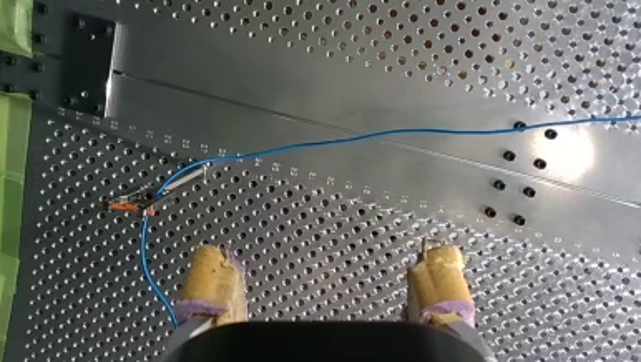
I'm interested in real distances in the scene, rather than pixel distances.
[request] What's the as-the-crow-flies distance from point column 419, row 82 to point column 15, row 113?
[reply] 43 cm.
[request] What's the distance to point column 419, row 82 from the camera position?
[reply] 49 cm.
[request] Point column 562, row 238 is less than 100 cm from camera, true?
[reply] Yes.
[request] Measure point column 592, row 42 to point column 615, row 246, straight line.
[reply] 20 cm.
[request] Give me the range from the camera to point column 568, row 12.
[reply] 47 cm.
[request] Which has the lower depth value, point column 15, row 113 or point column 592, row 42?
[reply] Point column 592, row 42.
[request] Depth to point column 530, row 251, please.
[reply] 52 cm.
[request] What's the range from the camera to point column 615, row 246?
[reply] 51 cm.
